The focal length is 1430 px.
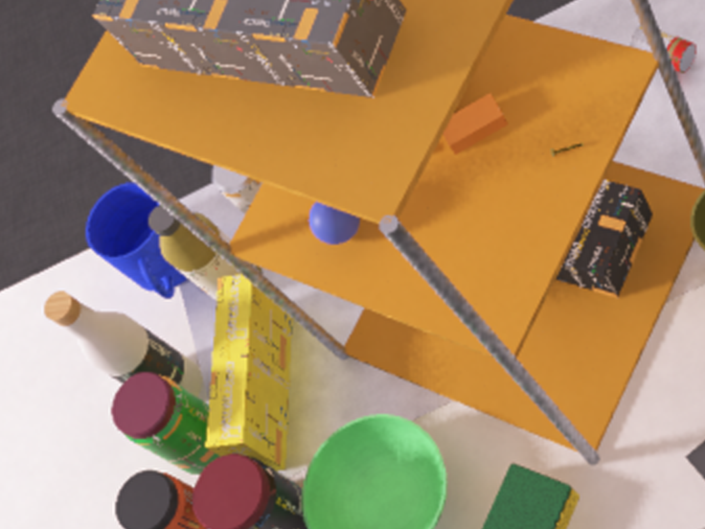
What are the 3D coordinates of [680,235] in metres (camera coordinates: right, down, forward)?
(0.321, -0.029, 1.377)

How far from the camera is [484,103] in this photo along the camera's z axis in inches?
47.04

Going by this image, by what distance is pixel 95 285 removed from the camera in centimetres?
164.7

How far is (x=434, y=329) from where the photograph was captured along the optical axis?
45.13 inches

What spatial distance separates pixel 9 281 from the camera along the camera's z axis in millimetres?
2720

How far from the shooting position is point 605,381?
4.423 feet

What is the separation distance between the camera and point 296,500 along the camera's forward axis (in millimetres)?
1379

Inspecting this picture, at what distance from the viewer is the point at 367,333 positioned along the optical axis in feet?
4.828

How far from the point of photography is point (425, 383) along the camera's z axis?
142.2 cm

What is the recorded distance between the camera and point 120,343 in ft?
4.621
